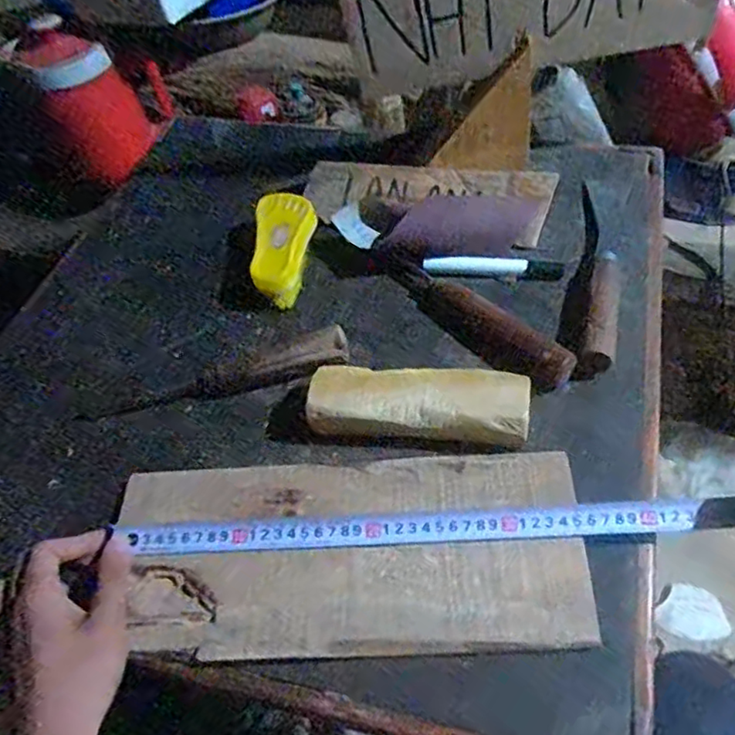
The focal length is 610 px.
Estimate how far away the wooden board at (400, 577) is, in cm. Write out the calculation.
Edges: (138, 571), (586, 549)
Actual span across the view ≈ 32.5 cm
Apparent span = √((586 - 138)² + (571 - 549)²) = 449 px
Distance = focal length × actual span / apparent span = 610 × 32.5 / 449 = 44.2 cm
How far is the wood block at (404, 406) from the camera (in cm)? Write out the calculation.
Edges: (306, 396), (530, 411)
Actual span across the view ≈ 18.0 cm
Apparent span = √((530 - 306)² + (411 - 396)²) = 225 px
Distance = focal length × actual span / apparent span = 610 × 18.0 / 225 = 48.8 cm
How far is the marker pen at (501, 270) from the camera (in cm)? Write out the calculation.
Edges: (421, 265), (564, 270)
Actual span across the view ≈ 14.2 cm
Apparent span = √((564 - 421)² + (270 - 265)²) = 143 px
Distance = focal length × actual span / apparent span = 610 × 14.2 / 143 = 60.6 cm
